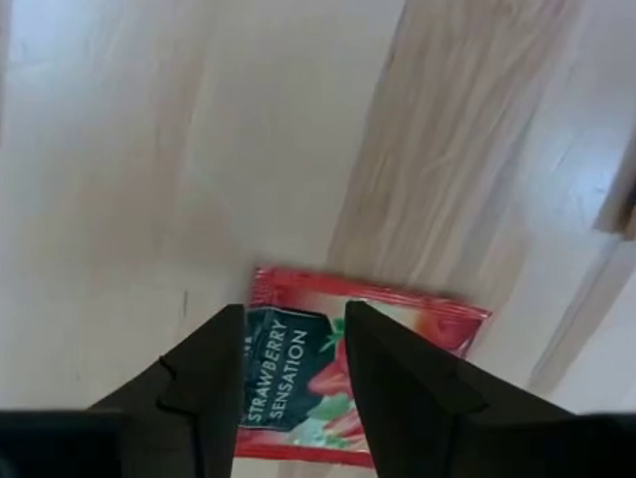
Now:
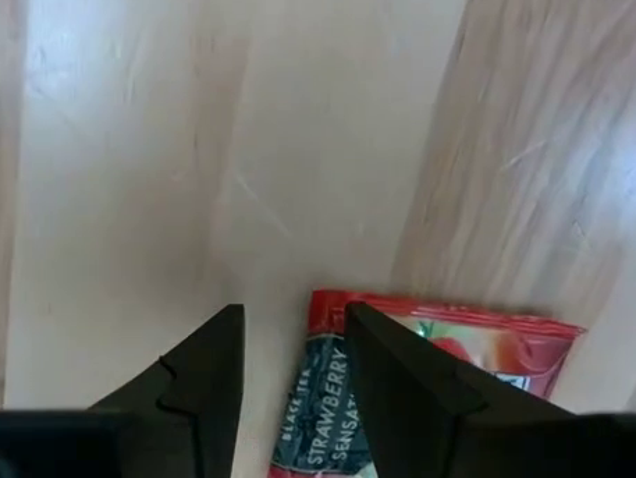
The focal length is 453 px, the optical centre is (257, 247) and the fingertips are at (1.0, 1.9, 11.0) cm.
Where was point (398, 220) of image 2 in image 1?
[334, 211]
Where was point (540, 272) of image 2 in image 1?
[456, 262]
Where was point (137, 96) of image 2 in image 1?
[107, 87]
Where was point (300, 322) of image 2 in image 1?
[242, 295]
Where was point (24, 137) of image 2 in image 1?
[5, 121]
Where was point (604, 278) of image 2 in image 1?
[511, 269]
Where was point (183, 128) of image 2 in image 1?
[147, 119]
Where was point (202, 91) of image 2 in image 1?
[165, 86]
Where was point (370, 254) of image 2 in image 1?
[308, 239]
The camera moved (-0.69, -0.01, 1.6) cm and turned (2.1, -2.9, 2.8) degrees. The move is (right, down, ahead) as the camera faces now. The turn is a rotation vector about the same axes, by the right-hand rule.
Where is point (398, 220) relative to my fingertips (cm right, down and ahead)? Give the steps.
In image 1: (334, 211)
Lens distortion: small
Corrected for the turn = (334, 211) rotated by (-2.1, 2.9, -2.8) degrees = (356, 223)
Shift in x = 356 − 398 = -42 px
Pixels from centre = 356 − 257 = 99 px
Depth = (focal length × move right − pixels from centre × move ahead) ÷ shift = (453 × (-0.69) − 99 × 1.6) ÷ (-42) = (-312.57 − 158.4) ÷ (-42) = -470.97 ÷ (-42) = 11.2 cm
Right of the camera = (x − centre x) × depth ÷ focal length = (398 − 257) × 11.2 ÷ 453 = 3.5 cm
Down from the camera = (y − centre y) × depth ÷ focal length = (220 − 247) × 11.2 ÷ 453 = -0.7 cm
Offset = (right, down, depth) − fingertips = (3.5, -0.7, 11.2) − (1.0, 1.9, 11.0) = (2.5, -2.6, 0.2) cm
Is that point where the fingertips would close? no
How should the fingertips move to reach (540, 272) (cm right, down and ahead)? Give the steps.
In image 1: (456, 262)
Lens distortion: small
Corrected for the turn = (456, 262) rotated by (-2.1, 2.9, -2.8) degrees = (485, 269)
Shift in x = 485 − 540 = -55 px
Pixels from centre = 485 − 257 = 228 px
Depth = (focal length × move right − pixels from centre × move ahead) ÷ shift = (453 × (-0.69) − 228 × 1.6) ÷ (-55) = (-312.57 − 364.8) ÷ (-55) = -677.37 ÷ (-55) = 12.3 cm
Right of the camera = (x − centre x) × depth ÷ focal length = (540 − 257) × 12.3 ÷ 453 = 7.7 cm
Down from the camera = (y − centre y) × depth ÷ focal length = (272 − 247) × 12.3 ÷ 453 = 0.7 cm
Offset = (right, down, depth) − fingertips = (7.7, 0.7, 12.3) − (1.0, 1.9, 11.0) = (6.7, -1.2, 1.3) cm
Is that point where the fingertips would close? no
